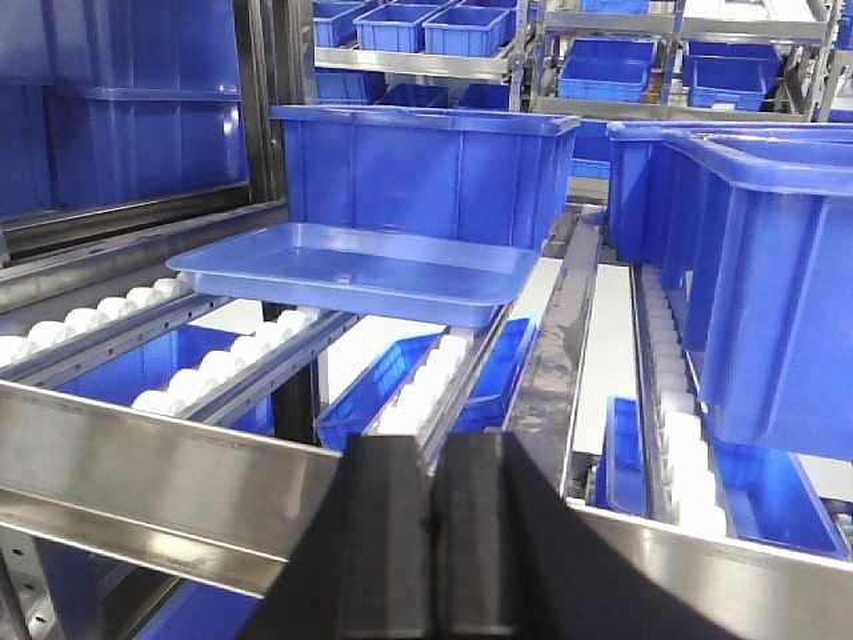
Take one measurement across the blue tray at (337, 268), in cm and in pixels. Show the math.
Real size ≈ 33.2 cm
Endpoints: (189, 251), (520, 291)
Size in the image = sqrt((520 - 189)^2 + (291 - 251)^2) = 333 px
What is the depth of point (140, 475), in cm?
36.8
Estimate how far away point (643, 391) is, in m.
0.493
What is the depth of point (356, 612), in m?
0.072
